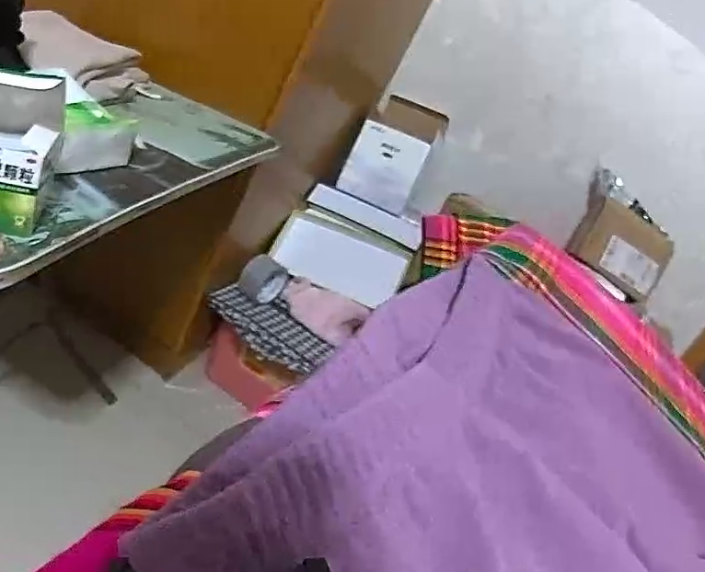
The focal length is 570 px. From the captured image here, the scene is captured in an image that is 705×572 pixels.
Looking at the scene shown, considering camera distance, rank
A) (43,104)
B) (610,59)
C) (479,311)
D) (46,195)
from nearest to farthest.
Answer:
(479,311), (43,104), (46,195), (610,59)

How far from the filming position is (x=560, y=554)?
0.548 ft

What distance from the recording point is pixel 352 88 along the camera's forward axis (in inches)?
44.18

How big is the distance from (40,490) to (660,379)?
898 millimetres

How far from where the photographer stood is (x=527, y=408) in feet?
0.776

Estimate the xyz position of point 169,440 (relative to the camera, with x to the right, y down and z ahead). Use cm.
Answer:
(-34.7, 29.1, 101.6)

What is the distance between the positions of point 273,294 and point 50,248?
73.6 centimetres

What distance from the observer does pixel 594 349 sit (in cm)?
32.6

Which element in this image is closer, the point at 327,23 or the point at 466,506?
the point at 466,506

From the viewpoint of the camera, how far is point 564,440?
0.760 feet

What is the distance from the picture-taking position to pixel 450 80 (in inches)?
51.05

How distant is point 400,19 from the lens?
1121mm

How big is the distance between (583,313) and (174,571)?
0.437 m

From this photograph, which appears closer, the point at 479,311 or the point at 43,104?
the point at 479,311

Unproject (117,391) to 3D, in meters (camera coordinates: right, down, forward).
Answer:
(-0.463, 0.200, 1.042)

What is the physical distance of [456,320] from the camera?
25.9 cm

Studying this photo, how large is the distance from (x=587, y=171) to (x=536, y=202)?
15.2 centimetres

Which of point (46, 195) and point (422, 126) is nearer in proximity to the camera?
point (46, 195)

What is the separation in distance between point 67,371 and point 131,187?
2.104 feet

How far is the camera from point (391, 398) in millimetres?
176

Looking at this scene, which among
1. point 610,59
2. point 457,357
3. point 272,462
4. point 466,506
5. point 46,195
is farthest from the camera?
point 610,59

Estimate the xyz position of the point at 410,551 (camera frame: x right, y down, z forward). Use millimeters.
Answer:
(17, 66, 134)

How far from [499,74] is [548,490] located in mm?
1245
